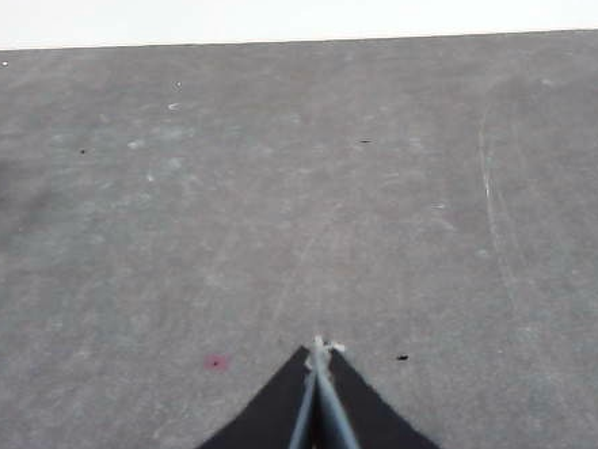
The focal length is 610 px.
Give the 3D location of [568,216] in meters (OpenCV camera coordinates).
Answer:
(0.173, -0.005, 0.388)

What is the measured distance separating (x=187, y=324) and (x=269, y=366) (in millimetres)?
54

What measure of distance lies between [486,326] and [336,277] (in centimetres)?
8.6

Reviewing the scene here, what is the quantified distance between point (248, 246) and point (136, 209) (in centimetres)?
9.2

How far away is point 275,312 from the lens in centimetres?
32.3

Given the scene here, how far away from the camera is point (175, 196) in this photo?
433 mm

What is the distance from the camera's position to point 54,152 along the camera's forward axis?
19.65 inches

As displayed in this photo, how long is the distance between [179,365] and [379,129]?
0.295 meters

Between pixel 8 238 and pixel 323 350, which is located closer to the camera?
pixel 323 350

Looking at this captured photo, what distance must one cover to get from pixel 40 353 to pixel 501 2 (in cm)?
63.2

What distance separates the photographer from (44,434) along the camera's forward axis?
0.263 meters

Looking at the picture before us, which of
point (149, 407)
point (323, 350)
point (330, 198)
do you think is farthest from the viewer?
point (330, 198)

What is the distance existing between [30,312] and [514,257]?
27.1cm

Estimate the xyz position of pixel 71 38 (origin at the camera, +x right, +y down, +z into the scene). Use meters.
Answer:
(-0.266, -0.218, 0.738)

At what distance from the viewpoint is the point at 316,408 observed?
112 mm

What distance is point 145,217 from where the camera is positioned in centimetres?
40.9

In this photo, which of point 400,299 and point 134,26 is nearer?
point 400,299

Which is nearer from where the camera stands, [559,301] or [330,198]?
[559,301]

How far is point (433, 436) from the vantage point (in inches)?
9.91

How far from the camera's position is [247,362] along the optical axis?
0.960ft

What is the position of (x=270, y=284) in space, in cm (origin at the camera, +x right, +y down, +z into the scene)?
(-1.6, 3.4, 34.3)

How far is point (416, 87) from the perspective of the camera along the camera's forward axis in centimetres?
59.3

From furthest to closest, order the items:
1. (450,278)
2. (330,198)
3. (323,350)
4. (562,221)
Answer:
(330,198) → (562,221) → (450,278) → (323,350)
